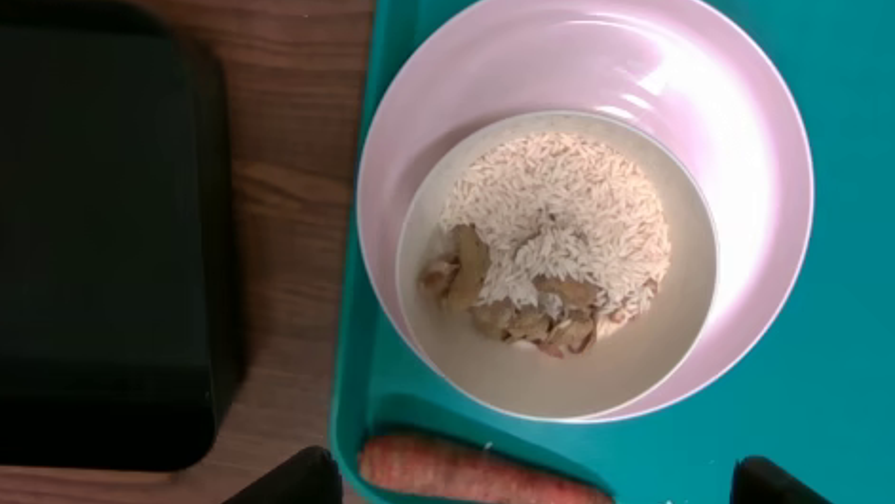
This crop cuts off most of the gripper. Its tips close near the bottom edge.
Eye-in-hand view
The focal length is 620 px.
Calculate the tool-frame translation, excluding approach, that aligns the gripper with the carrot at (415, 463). Left: 5.5 cm, down: 13.2 cm
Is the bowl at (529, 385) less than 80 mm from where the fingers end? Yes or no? No
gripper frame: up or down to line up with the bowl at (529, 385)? Down
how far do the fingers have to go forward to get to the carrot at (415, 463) 13.9 cm
